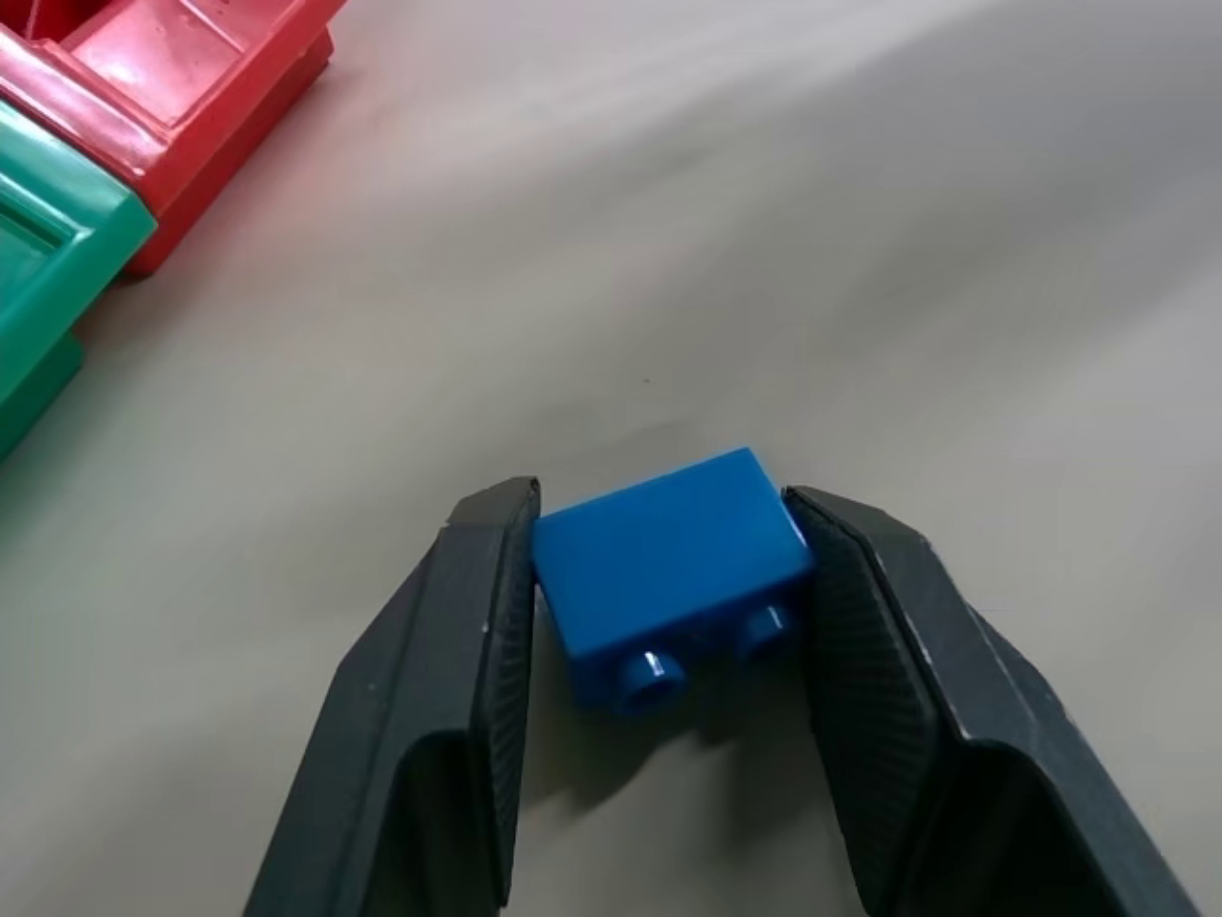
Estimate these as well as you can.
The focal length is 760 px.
Operator: What distance is the blue block located at (669, 570) from the camera at? A rough figure will do. Don't use digits.
Robot: nine centimetres
Operator: Determine whether the blue block located at (669, 570) is wider than 6 centimetres.
Robot: no
